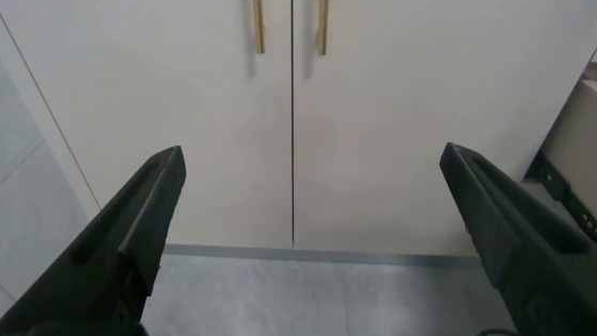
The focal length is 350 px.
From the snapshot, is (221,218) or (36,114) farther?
(221,218)

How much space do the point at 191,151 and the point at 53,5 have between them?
27.8cm

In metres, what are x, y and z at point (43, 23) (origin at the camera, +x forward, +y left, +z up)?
(0.468, 0.352, 0.199)

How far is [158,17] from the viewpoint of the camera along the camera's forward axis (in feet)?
1.52

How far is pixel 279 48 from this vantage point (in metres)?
0.49

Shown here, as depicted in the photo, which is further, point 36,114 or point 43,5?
point 36,114

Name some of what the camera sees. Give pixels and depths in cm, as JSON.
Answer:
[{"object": "cabinet doors", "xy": [397, 115], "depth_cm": 55.7}]

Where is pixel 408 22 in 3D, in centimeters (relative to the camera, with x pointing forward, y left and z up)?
(46.6, -14.4, 19.2)

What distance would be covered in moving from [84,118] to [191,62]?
218 mm

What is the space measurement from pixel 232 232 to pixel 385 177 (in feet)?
1.13

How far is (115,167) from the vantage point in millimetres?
631

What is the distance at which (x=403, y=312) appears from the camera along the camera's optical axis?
812 millimetres

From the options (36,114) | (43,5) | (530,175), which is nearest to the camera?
(43,5)

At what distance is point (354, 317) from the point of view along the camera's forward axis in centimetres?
80.2

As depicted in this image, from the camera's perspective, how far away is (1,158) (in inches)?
20.09

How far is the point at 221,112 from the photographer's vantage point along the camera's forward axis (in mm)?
556

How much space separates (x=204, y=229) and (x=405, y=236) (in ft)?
1.41

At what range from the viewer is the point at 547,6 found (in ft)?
1.47
